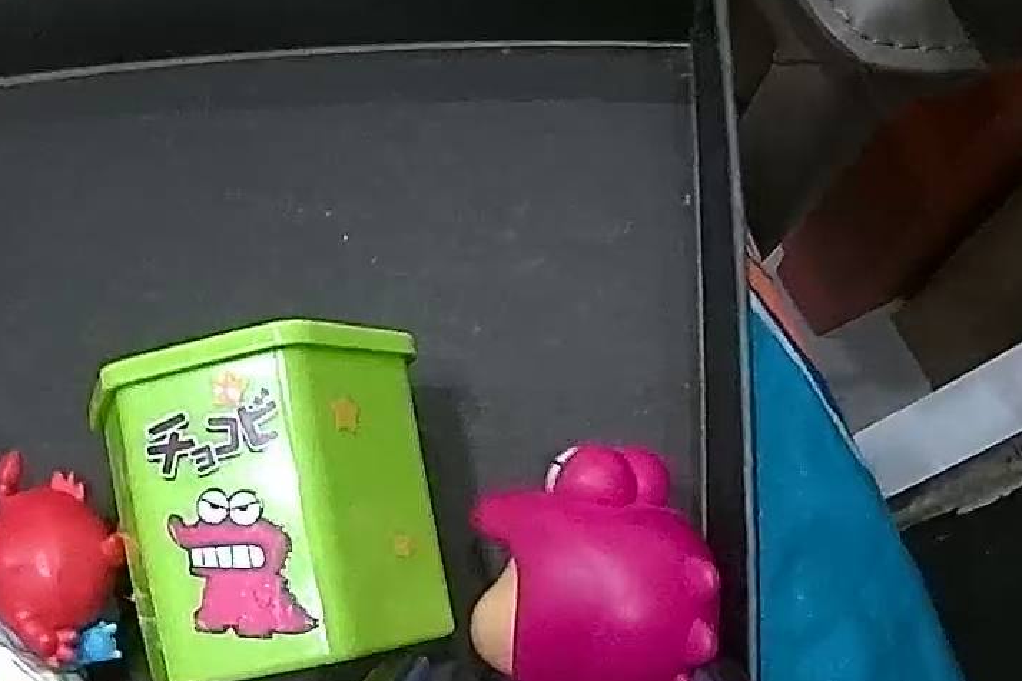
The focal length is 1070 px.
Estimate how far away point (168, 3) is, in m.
0.20
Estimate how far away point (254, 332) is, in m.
0.16
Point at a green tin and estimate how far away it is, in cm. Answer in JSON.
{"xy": [276, 502], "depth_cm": 15.4}
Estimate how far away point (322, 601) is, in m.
0.15
